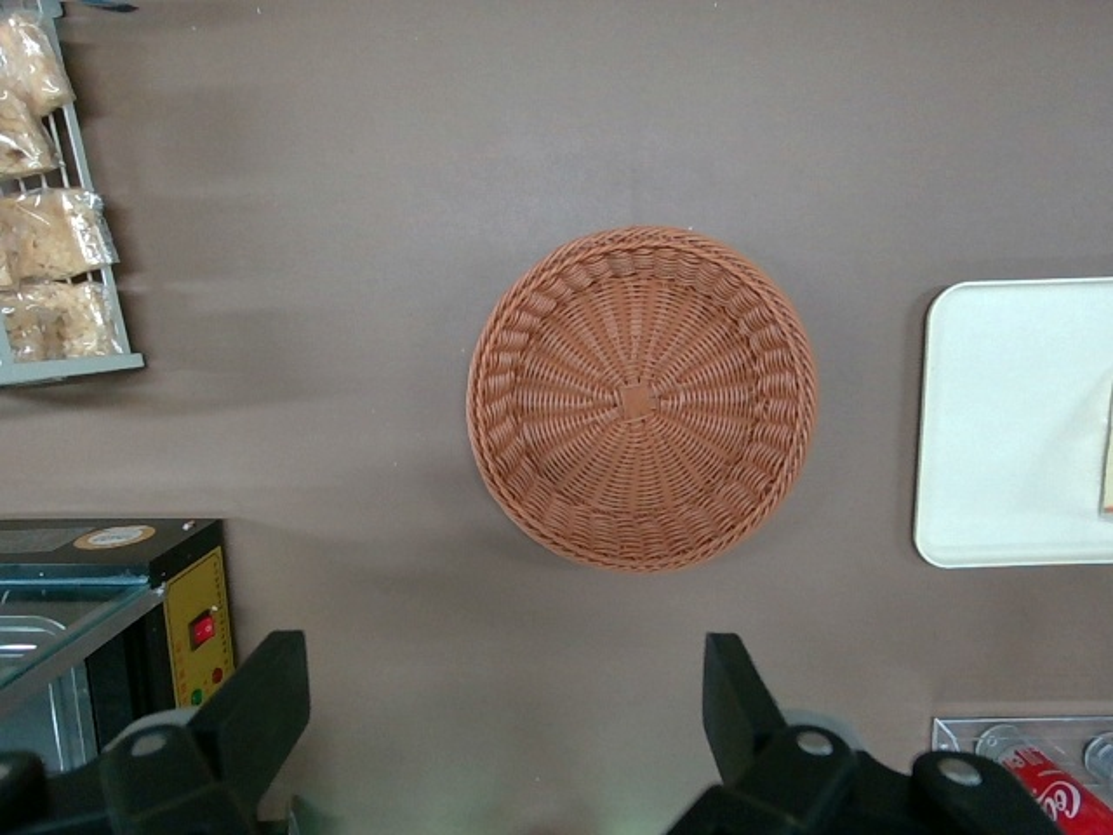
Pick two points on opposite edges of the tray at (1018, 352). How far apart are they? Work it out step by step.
Actual size ≈ 26.6 cm
Edge pixels: (1013, 280), (1013, 564)
Size in the image = 564 − 280 = 284 px
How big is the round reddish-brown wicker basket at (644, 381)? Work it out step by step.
Actual size ≈ 28.7 cm
Edge pixels: (468, 400), (814, 400)
Size in the image = 814 − 468 = 346 px
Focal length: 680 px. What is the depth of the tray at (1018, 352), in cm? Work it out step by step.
Depth = focal length × actual size ÷ size in the image = 680 × 26.6 ÷ 284 = 63.7 cm
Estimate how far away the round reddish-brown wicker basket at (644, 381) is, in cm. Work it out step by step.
Depth = focal length × actual size ÷ size in the image = 680 × 28.7 ÷ 346 = 56.4 cm
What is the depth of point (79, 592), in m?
0.522
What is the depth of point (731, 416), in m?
0.606
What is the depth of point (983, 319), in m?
0.600
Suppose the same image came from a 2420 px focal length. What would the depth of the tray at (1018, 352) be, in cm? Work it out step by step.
Depth = focal length × actual size ÷ size in the image = 2420 × 26.6 ÷ 284 = 226.7 cm
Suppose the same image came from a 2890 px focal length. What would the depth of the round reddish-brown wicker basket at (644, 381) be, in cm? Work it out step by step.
Depth = focal length × actual size ÷ size in the image = 2890 × 28.7 ÷ 346 = 239.7 cm
